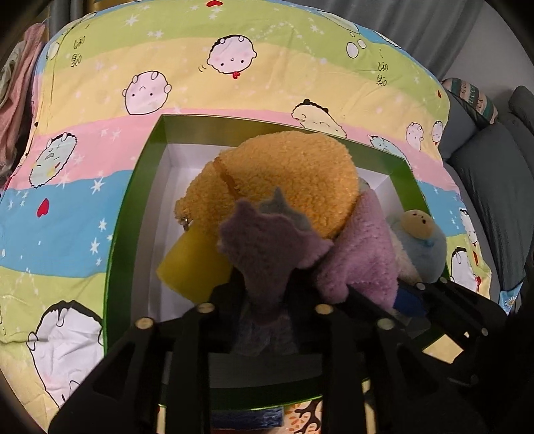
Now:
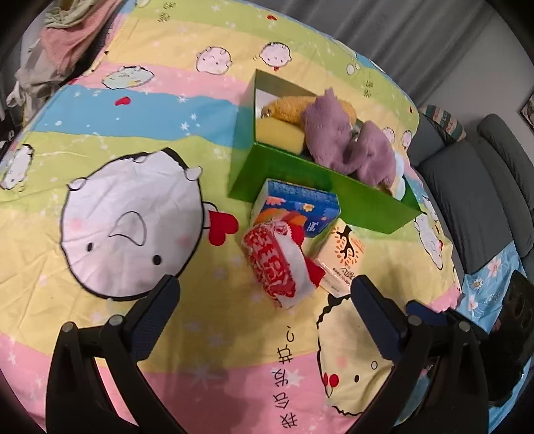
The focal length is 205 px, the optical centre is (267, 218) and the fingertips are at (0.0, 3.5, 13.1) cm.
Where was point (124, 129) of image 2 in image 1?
[45, 263]
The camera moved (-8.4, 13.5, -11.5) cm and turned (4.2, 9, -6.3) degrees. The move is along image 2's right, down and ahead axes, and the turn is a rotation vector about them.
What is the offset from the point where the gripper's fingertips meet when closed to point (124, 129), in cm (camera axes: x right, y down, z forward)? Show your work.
In image 1: (45, 263)
Lens distortion: too large to triangulate
Estimated depth ≈ 18.7 cm
Right of the camera ≈ -17.4 cm
Down from the camera ≈ -10.8 cm
From the fingertips = (right, down, depth) - fingertips = (-17.4, -10.8, 18.7) - (0.0, 3.5, 13.1) = (-17.4, -14.3, 5.6) cm
Between the fingers? no
